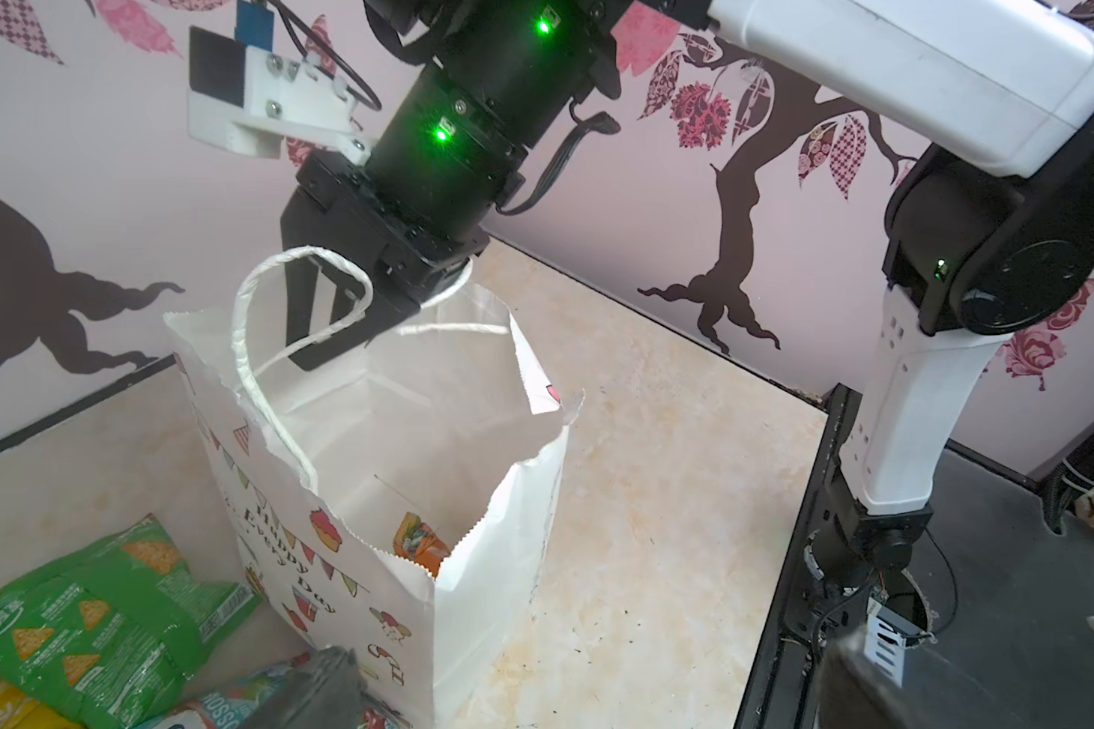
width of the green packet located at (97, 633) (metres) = 0.131
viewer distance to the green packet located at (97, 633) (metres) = 0.358
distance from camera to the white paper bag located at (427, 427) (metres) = 0.430
